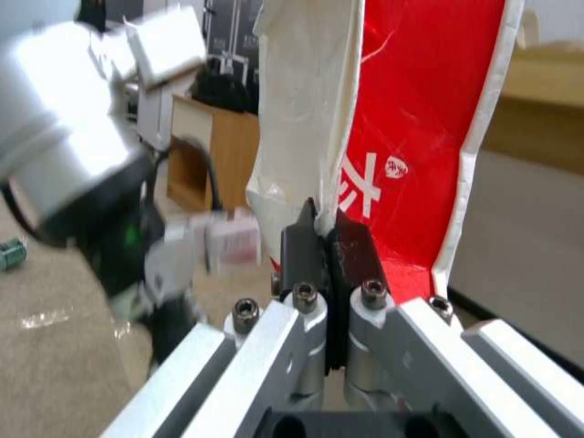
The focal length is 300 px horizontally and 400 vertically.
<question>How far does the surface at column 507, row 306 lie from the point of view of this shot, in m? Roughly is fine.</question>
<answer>1.20 metres</answer>
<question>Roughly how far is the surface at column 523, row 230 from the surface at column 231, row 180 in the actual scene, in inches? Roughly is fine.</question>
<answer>50 inches</answer>
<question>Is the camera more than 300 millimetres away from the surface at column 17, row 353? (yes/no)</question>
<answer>yes</answer>
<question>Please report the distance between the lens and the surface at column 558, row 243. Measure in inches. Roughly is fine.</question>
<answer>43 inches</answer>
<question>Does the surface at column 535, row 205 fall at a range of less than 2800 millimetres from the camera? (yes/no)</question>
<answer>yes</answer>
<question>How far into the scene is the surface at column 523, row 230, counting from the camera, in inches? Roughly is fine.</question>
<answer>46 inches</answer>
